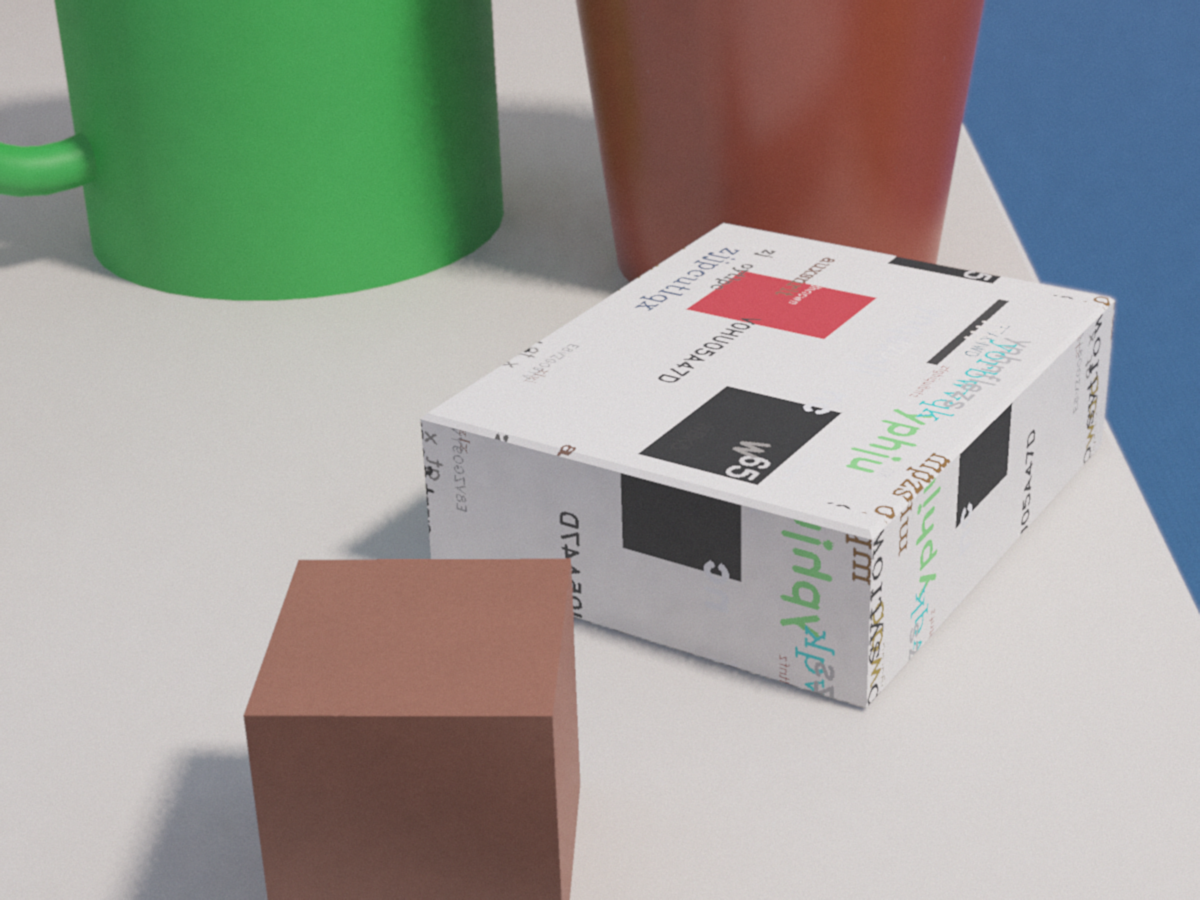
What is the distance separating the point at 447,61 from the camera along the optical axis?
396 mm

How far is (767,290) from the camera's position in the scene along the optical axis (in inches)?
12.83

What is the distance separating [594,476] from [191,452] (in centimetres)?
9.4

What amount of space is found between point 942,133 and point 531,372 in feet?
0.381

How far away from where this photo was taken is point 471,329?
383 mm

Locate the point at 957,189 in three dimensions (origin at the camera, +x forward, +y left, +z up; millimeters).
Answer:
(443, -78, 57)

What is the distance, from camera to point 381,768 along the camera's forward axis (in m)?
0.215

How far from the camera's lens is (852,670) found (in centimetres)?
26.5

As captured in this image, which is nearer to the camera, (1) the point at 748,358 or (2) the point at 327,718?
(2) the point at 327,718

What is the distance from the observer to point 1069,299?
1.046ft

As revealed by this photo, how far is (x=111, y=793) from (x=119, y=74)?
0.576 ft

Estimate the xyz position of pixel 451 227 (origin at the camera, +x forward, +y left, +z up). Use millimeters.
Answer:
(410, 30, 45)

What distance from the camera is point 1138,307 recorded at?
8.206 ft

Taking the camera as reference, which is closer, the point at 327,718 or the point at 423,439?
the point at 327,718

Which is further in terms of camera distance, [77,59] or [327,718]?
[77,59]

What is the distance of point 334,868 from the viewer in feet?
0.728

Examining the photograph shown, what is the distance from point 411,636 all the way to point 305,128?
7.12 inches
